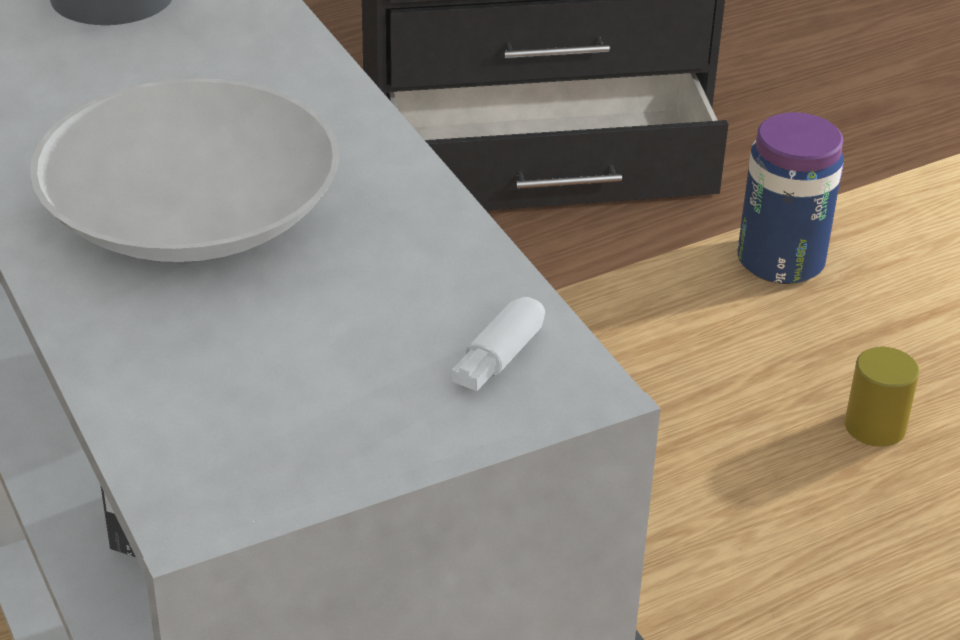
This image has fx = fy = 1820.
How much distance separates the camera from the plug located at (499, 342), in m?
Estimated at 0.74 metres.
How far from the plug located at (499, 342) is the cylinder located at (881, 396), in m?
Roughly 0.68 metres.
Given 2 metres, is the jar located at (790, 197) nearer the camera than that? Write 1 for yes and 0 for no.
1
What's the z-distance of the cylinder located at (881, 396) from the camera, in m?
1.35 metres, roughly.
